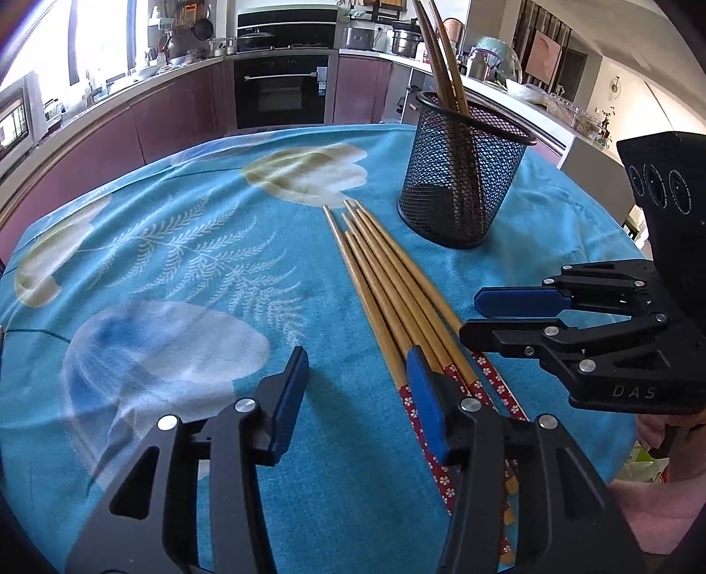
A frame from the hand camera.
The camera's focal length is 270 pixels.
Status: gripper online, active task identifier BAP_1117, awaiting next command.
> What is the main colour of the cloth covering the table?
Blue.
> If you stretched a string from the surface at x=442, y=257 straight to the surface at x=486, y=177, how long would it be?
2.6 in
> So how far away from us is the blue flower-print cloth at x=176, y=264 in this picture?
6.1 in
> What's the distance between the blue flower-print cloth at x=176, y=264 and the oven at x=282, y=88?
88.1 in
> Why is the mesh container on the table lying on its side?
It is not; it is standing upright.
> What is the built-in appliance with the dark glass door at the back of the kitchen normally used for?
Baking and roasting food.
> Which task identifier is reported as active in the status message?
BAP_1117
